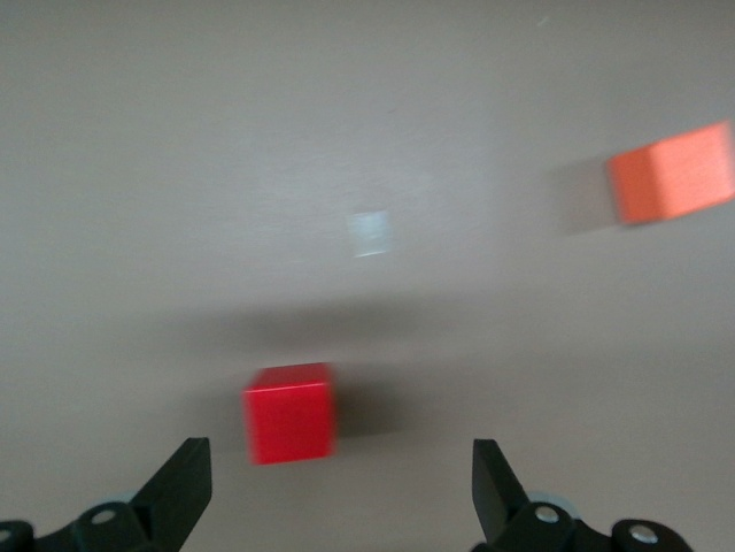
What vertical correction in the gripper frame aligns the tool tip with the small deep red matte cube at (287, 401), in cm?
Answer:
Shift 2.1 cm down.
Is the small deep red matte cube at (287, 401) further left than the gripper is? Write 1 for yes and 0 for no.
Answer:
1
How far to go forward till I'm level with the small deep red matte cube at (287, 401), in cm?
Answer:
10.6 cm more.
